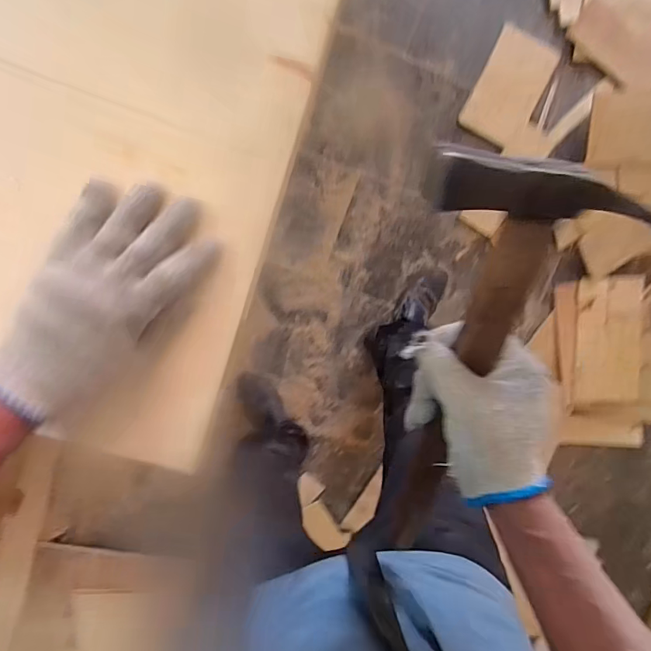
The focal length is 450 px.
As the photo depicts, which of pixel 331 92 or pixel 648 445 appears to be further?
pixel 648 445

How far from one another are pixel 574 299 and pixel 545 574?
43.05 inches

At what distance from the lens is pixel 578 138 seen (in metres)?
1.161

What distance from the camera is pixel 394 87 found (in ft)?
3.695

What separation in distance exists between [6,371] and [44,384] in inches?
1.00

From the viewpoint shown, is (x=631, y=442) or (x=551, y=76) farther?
(x=631, y=442)

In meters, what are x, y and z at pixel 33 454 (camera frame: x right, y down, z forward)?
(-0.805, 0.355, 1.230)

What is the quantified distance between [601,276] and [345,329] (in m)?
0.720

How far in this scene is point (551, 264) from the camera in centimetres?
122.6

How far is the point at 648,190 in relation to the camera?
3.844ft

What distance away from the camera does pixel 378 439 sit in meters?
1.273

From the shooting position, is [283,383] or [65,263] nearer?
[65,263]

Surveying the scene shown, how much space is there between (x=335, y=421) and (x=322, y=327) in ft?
0.912

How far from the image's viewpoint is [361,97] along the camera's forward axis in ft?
3.746

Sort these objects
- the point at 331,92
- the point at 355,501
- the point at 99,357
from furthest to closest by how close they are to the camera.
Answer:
the point at 355,501 > the point at 331,92 > the point at 99,357

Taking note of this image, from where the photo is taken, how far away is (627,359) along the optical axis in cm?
118.7

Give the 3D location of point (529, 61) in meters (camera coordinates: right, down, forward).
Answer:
(0.527, -0.683, 1.156)

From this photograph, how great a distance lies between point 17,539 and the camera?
1263 mm

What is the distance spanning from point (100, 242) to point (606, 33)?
1.376 m

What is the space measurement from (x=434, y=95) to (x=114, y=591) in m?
1.779

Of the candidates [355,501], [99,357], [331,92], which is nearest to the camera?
[99,357]

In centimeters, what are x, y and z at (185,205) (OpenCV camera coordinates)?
(-10.6, -9.1, 34.0)

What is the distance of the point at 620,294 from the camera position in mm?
1249
